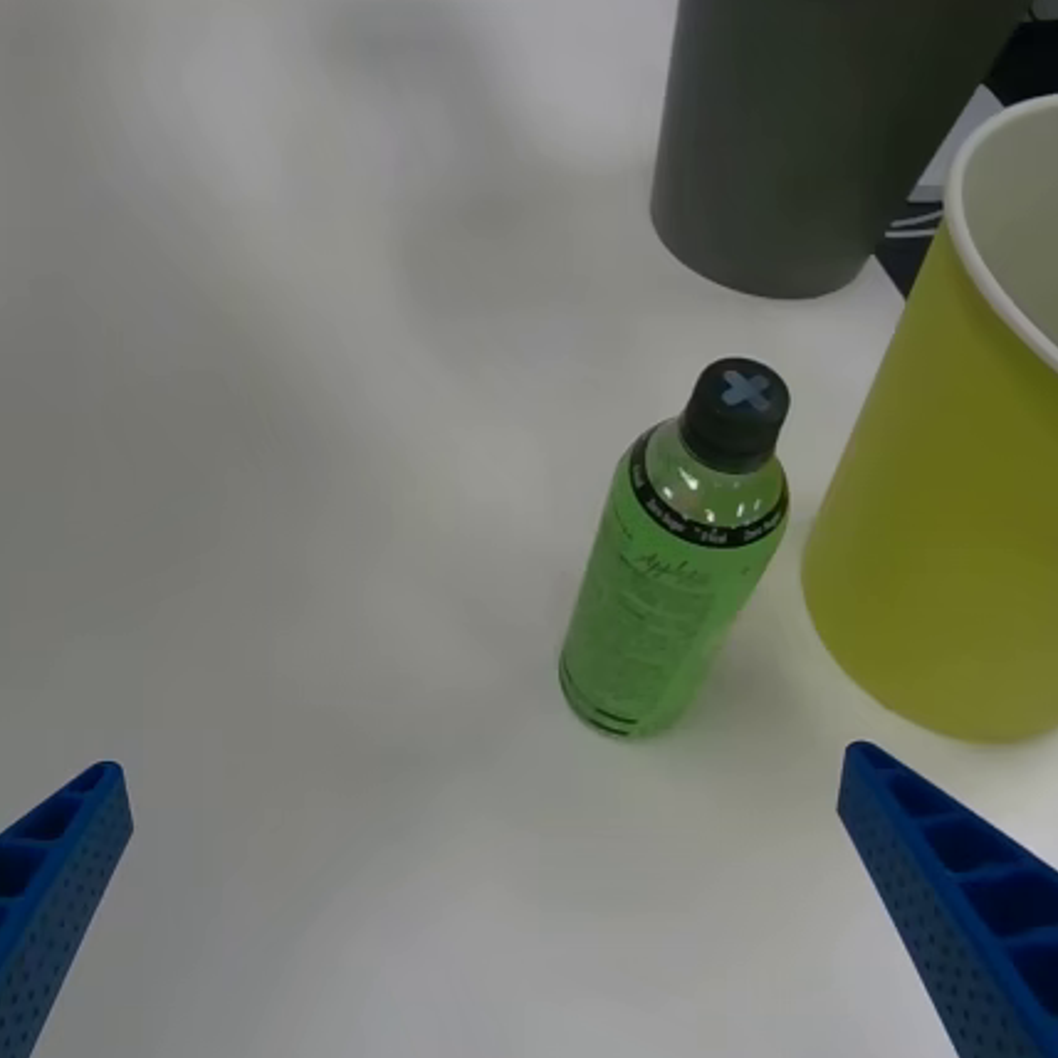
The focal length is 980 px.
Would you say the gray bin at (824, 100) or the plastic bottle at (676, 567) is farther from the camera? The gray bin.
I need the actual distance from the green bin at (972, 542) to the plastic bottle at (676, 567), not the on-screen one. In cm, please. 12.4 centimeters.
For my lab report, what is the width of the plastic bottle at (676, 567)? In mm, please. 60 millimeters.
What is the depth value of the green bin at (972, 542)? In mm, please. 366 millimeters.
